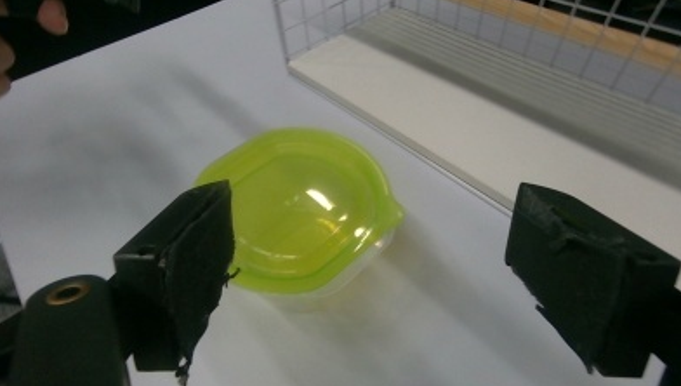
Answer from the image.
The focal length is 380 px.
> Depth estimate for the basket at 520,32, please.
Roughly 38.7 cm from the viewpoint.
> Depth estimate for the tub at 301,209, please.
Roughly 20.5 cm from the viewpoint.
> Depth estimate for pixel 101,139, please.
Roughly 33.3 cm from the viewpoint.
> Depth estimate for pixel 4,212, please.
Roughly 28.4 cm from the viewpoint.
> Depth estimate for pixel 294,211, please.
Roughly 20.4 cm from the viewpoint.
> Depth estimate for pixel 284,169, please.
Roughly 22.0 cm from the viewpoint.
